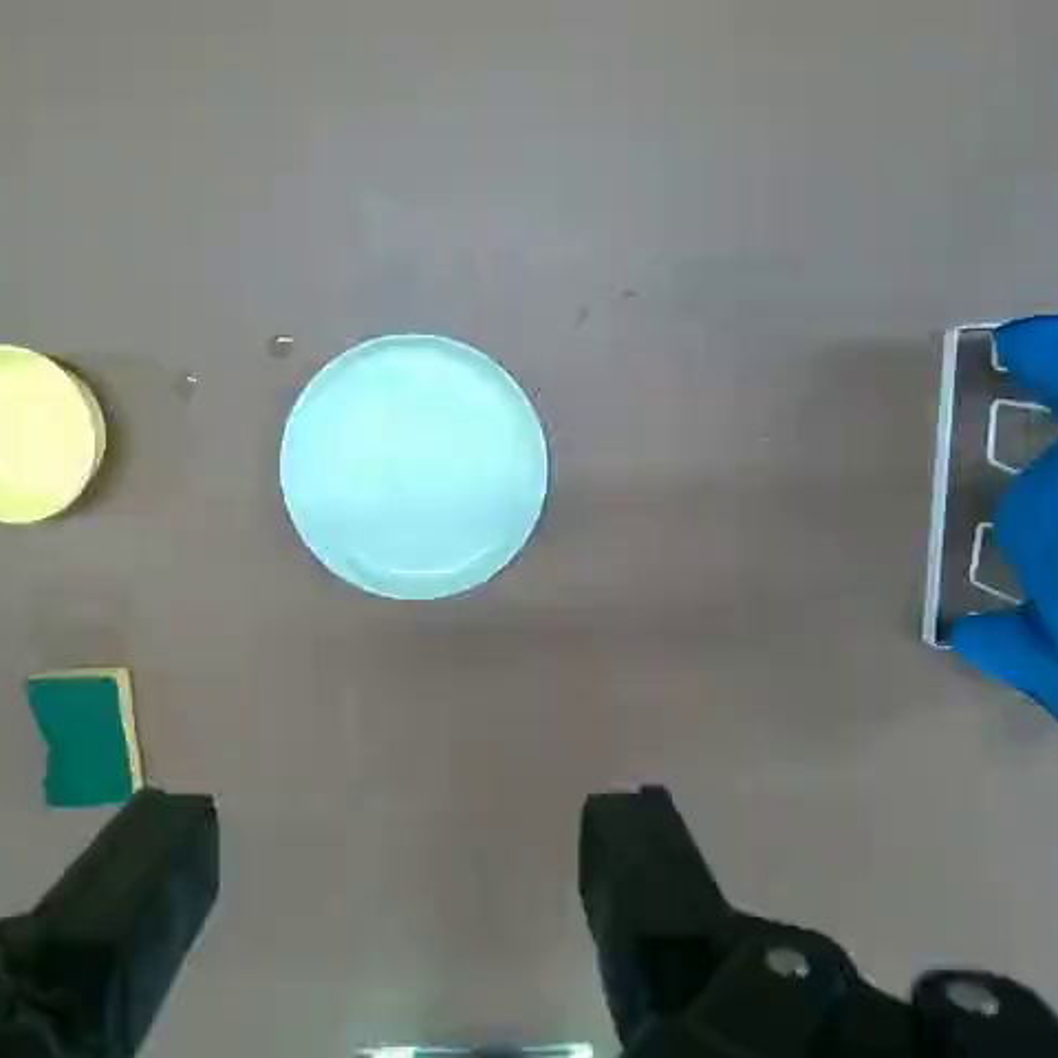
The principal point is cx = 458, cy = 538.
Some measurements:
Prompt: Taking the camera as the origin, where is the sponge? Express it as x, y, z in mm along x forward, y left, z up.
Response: 647, 286, -128

